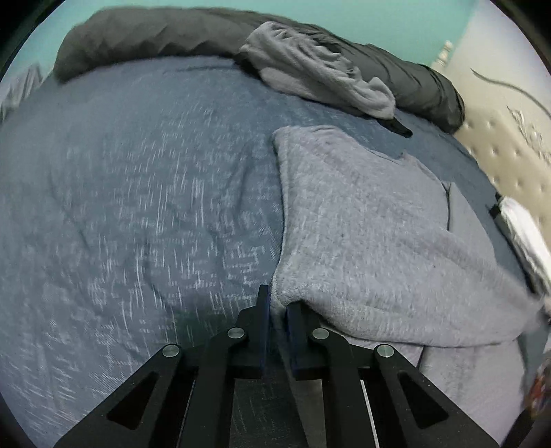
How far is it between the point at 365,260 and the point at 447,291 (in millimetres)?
121

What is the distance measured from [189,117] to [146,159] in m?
0.097

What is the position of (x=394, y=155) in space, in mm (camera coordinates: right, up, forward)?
(234, 152, 346)

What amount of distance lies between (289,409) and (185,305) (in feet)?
0.298

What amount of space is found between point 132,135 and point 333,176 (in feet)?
0.751

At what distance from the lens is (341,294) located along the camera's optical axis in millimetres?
119

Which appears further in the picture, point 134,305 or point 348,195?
point 348,195

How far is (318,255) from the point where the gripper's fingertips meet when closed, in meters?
0.035

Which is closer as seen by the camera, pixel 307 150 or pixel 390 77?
pixel 307 150

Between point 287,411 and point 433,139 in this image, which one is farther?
point 433,139

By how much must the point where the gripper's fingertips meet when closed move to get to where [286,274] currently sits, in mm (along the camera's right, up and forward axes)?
(7, 10, -4)

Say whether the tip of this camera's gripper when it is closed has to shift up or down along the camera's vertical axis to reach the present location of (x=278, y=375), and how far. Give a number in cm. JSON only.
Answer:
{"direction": "down", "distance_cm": 5.0}

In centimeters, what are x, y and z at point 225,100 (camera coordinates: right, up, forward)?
(-7.8, 20.8, 27.9)

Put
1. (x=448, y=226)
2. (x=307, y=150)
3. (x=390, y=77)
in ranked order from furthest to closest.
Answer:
(x=390, y=77)
(x=448, y=226)
(x=307, y=150)

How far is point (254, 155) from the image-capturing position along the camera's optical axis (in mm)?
214

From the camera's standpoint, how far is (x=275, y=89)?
1.188 feet

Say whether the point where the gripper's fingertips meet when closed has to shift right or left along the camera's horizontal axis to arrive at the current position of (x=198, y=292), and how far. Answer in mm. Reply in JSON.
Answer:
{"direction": "left", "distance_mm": 48}

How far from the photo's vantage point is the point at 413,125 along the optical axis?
58.0cm

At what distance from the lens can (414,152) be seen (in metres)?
0.406

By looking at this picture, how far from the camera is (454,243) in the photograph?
187mm

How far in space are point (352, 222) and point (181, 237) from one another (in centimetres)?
13.1

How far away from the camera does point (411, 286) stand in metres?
0.146

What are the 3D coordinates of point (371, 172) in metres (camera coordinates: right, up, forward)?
(0.123, 0.077, 0.243)

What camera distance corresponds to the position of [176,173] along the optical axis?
17.2 cm

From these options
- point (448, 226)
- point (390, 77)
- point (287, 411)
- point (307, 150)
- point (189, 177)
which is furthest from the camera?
point (390, 77)

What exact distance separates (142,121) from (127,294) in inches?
8.73

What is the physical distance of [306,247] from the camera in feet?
0.458
